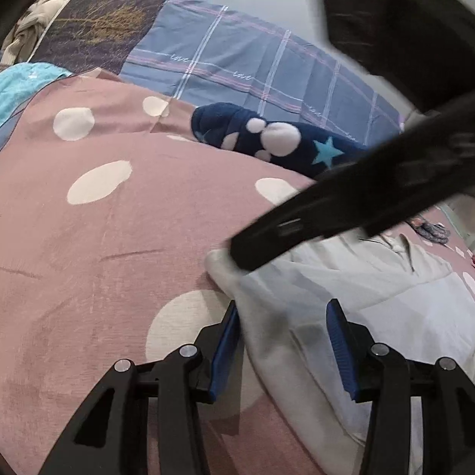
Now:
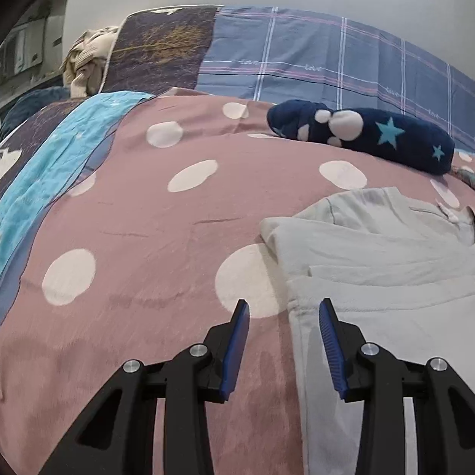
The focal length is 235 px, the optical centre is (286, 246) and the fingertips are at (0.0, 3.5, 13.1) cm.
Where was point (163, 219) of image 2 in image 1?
[58, 247]
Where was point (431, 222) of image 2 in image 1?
[378, 253]
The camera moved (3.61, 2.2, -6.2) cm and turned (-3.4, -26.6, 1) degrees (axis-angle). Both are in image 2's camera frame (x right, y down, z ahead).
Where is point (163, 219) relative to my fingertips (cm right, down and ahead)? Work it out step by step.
Match in image 1: (58, 247)
Lens distortion: too large to triangulate
Depth ~ 21.6 cm
Right of the camera ~ -12.6 cm
Down from the camera ~ -2.8 cm
From the fingertips = (right, down, depth) - fingertips = (-12.6, -2.8, 21.6) - (0.0, 3.5, 13.1) = (-12.6, -6.3, 8.5) cm
If I closed now, would that point be between the fingertips? no
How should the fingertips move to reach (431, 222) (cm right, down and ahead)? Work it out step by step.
Match in image 1: (378, 253)
Lens distortion: too large to triangulate
Depth ~ 25.5 cm
Right of the camera ~ 18.2 cm
Down from the camera ~ -3.0 cm
From the fingertips = (right, down, depth) - fingertips = (18.2, -3.0, 25.5) - (0.0, 3.5, 13.1) = (18.2, -6.5, 12.4) cm
If I closed now, would that point be between the fingertips? no
